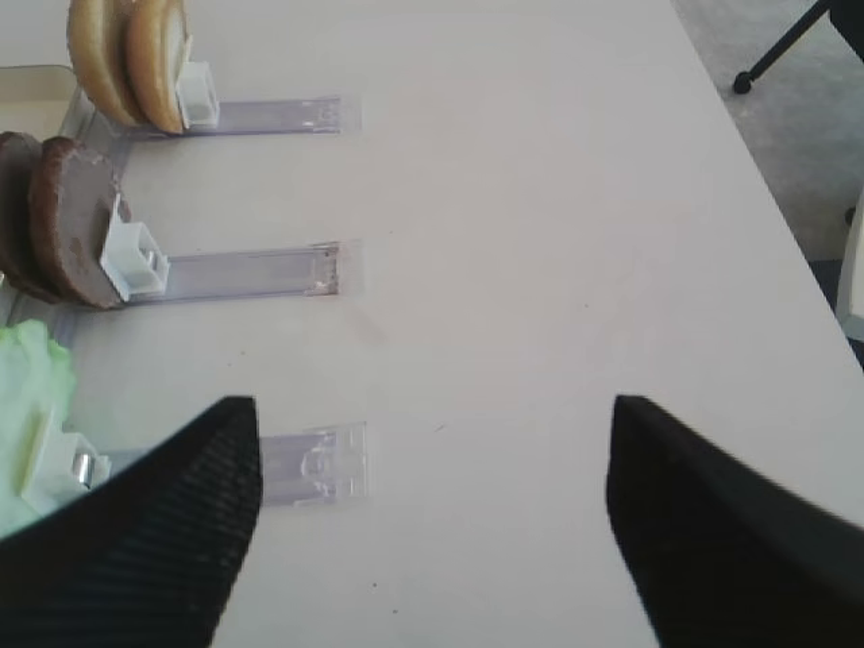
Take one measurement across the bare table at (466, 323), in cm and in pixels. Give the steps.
Physical size ≈ 39.2 cm
Edge pixels: (81, 323), (834, 323)
Size in pixels = 834 - 81 = 753 px
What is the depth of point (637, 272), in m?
0.37
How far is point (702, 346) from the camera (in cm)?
34.4
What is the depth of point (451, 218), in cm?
38.9
